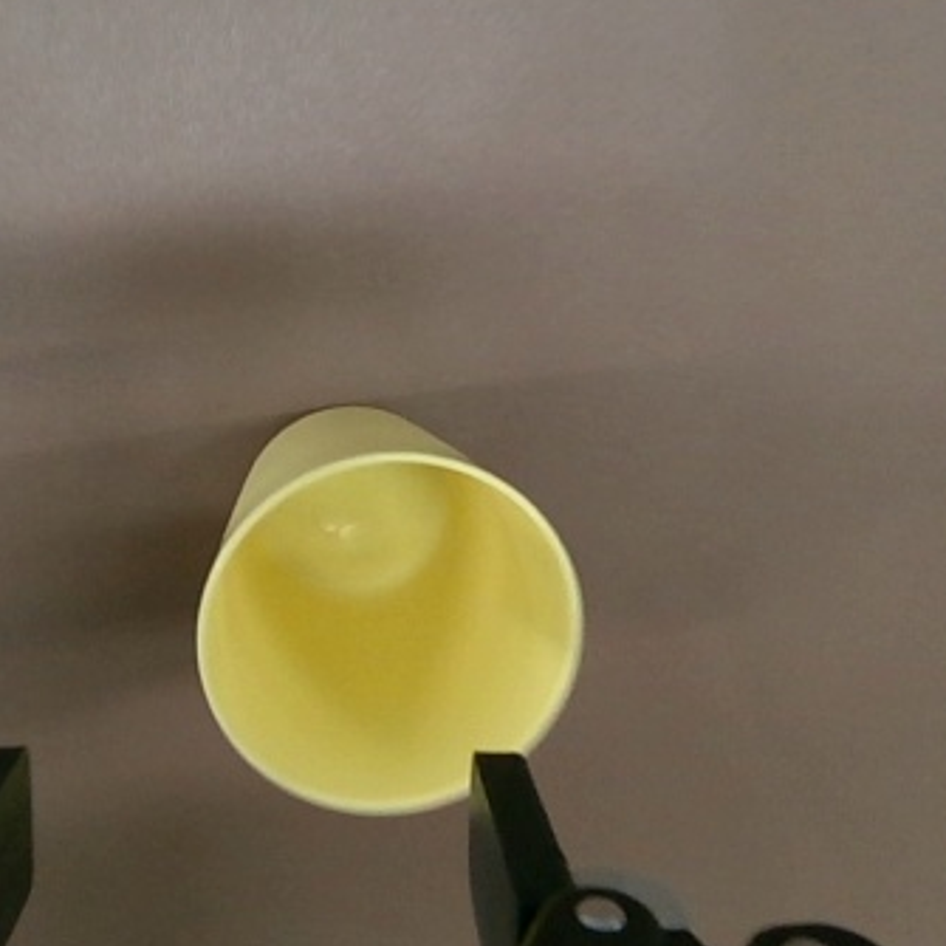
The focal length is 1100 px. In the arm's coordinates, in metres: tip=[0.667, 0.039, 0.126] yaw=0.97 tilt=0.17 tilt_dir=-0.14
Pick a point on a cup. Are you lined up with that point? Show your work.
Cup: pixel (388, 611)
Where the gripper would land: (244, 586)
Offset right in the image ≈ 0.037 m
Offset up in the image ≈ -0.029 m
Image right, in the arm's axes = (cos(yaw), sin(yaw)) = (cos(0.97), sin(0.97)) = (0.565, 0.825)
Image up, in the arm's axes = (-sin(yaw), cos(yaw)) = (-0.825, 0.565)
Move = offset right × image right + offset up × image up = 0.037 × (0.565, 0.825) + (-0.029) × (-0.825, 0.565) = (0.045, 0.014) m
New position = tip + move = (0.667, 0.039) + (0.045, 0.014) = (0.712, 0.053) m
Length of the move = √(0.045² + 0.014²) = 0.047 m
Lined up (within 0.02 m)? 0.047 ≥ 0.02, so no
